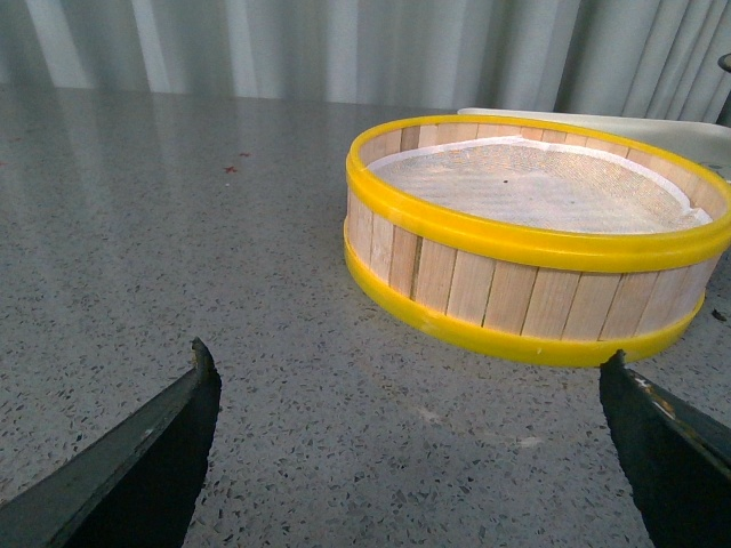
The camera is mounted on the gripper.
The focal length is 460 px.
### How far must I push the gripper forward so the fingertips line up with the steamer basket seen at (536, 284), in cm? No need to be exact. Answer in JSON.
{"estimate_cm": 9}

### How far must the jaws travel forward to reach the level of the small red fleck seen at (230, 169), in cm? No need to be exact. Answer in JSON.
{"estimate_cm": 35}

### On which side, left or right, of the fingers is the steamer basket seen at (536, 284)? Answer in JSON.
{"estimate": "right"}

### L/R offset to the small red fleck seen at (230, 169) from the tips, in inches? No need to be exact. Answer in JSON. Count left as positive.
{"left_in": 5}

